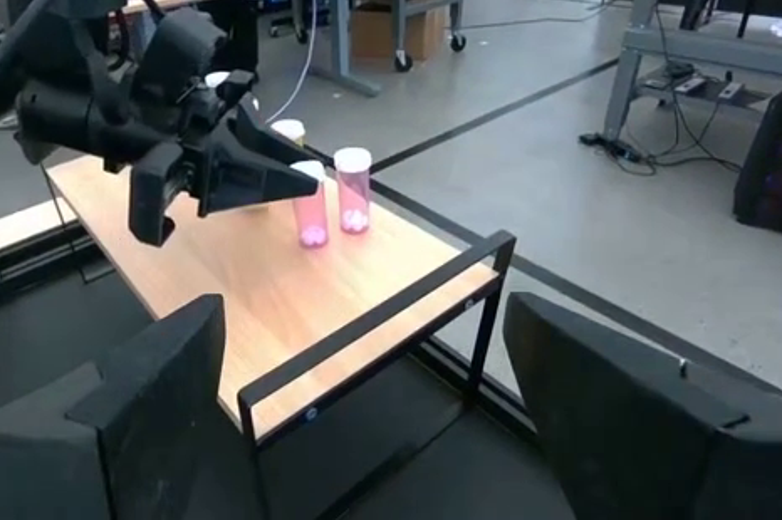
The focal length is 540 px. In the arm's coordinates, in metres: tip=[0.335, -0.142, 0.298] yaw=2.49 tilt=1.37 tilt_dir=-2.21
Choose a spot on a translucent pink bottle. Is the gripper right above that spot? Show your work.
Translucent pink bottle: pixel (351, 158)
Where the gripper would land: below the picture
Offset right in the picture: about 0.010 m
Offset up in the picture: about 0.270 m
Picture right, in the arm's axes = (cos(yaw), sin(yaw)) = (cos(2.49), sin(2.49)) = (-0.795, 0.606)
Picture up, in the arm's axes = (-sin(yaw), cos(yaw)) = (-0.606, -0.795)
Move = offset right * picture right + offset up * picture up = 0.010 * (-0.795, 0.606) + 0.270 * (-0.606, -0.795) = (-0.172, -0.209) m
Target = tip + move = (0.335, -0.142) + (-0.172, -0.209) = (0.163, -0.351) m
Length of the move = sqrt((-0.172)^2 + (-0.209)^2) = 0.271 m
Lined up (within 0.02 m)? 0.271 >= 0.02, so no
